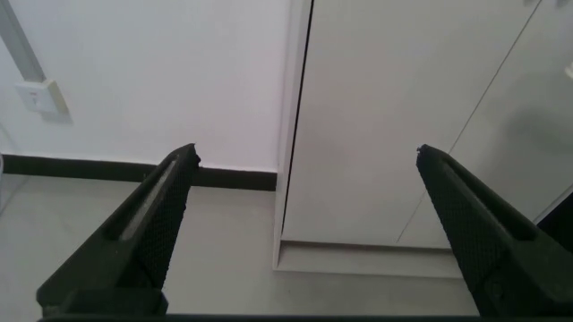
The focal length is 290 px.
Operator: Give the depth of pixel (541, 55) relative to the camera. Answer in centimetres. A rough figure will do.
Robot: 32 cm
Operator: Give the depth of the floor at (225, 233) relative to the camera. Answer in centimetres. A rough figure will do.
Robot: 64 cm
Operator: Give the depth of pixel (158, 43) relative to the camera. Answer in centimetres. A rough figure will do.
Robot: 53 cm
Operator: Give the depth of pixel (337, 230) relative to the camera. Answer in centimetres. A rough figure will do.
Robot: 50 cm
Operator: Give the depth of pixel (186, 265) relative to the camera. Answer in centimetres. A rough figure will do.
Robot: 59 cm
Operator: Give the depth of pixel (407, 115) relative to the camera. Answer in centimetres. A rough figure will do.
Robot: 36 cm
Operator: Find the depth of pixel (558, 100). Answer in centimetres. A rough figure will do.
Robot: 35 cm
Operator: What's the range from the camera to pixel (362, 72)? Answer in centimetres. A rough figure will do.
Robot: 32 cm
